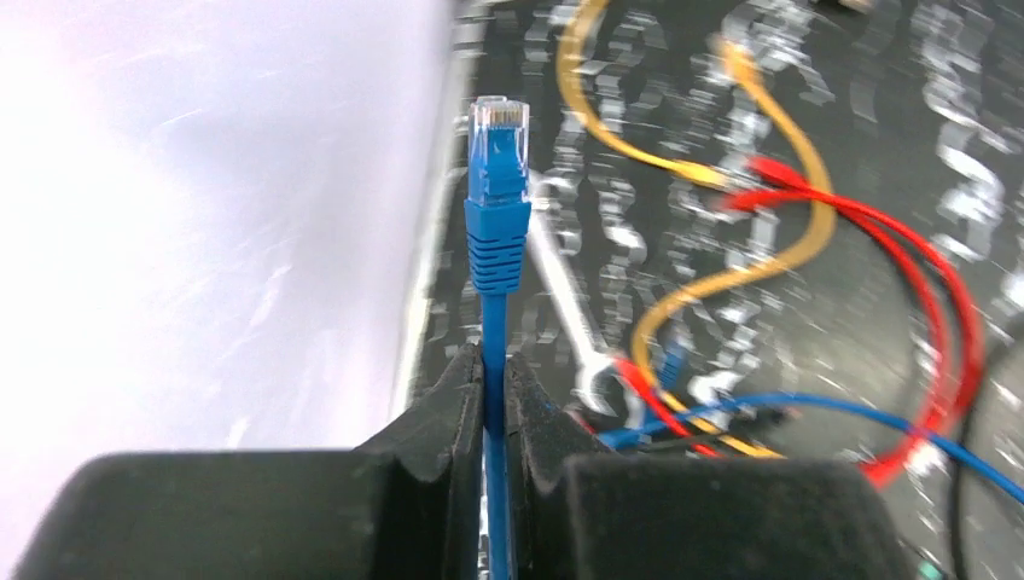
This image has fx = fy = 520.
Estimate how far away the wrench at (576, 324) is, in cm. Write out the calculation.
True size ≈ 18.1 cm
Edges: (540, 208), (605, 413)
Apparent size = √((605 - 540)² + (413 - 208)²) = 215 px
Distance = focal length × true size / apparent size = 520 × 18.1 / 215 = 43.8 cm
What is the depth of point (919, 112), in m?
0.347
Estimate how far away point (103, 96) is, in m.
0.284
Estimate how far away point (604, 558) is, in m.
0.030
